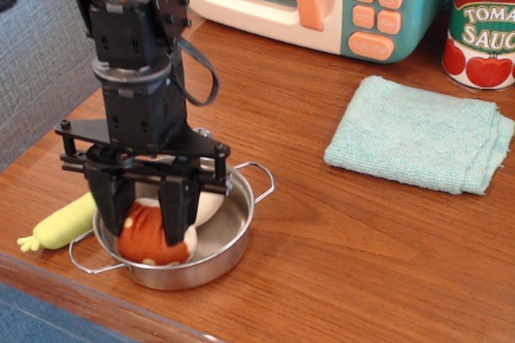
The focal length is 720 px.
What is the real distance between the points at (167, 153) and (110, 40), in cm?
6.7
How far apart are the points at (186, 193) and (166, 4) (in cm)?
10.5
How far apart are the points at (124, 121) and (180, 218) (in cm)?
6.4
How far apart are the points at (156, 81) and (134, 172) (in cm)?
6.6
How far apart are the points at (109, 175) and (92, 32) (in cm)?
8.2
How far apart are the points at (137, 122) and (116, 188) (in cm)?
5.6
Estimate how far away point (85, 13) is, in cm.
36.2
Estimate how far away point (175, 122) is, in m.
0.42
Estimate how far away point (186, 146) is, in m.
0.40
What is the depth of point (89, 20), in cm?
36.7
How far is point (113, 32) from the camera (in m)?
0.36
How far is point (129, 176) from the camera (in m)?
0.42
